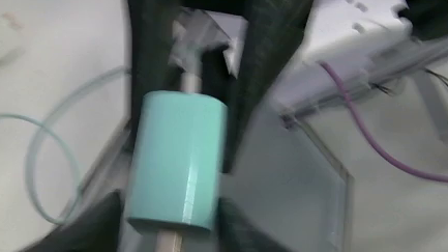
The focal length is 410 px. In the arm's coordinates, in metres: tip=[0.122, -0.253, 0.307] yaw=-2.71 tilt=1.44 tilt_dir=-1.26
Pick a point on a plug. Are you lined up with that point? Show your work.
Plug: at (176, 157)
Spot straight below the gripper: (168, 203)
Gap right in the picture ≈ -0.015 m
Gap up in the picture ≈ 0.005 m
Picture right, in the arm's axes = (cos(yaw), sin(yaw)) = (cos(-2.71), sin(-2.71)) = (-0.908, -0.418)
Picture up, in the arm's axes = (-sin(yaw), cos(yaw)) = (0.418, -0.908)
Move = gap right * picture right + gap up * picture up = -0.015 * (-0.908, -0.418) + 0.005 * (0.418, -0.908) = (0.016, 0.002) m
Target = tip + move = (0.122, -0.253) + (0.016, 0.002) = (0.138, -0.251) m
Length of the move = sqrt(0.016^2 + 0.002^2) = 0.016 m
Lined up (within 0.02 m)? 0.016 < 0.02, so yes
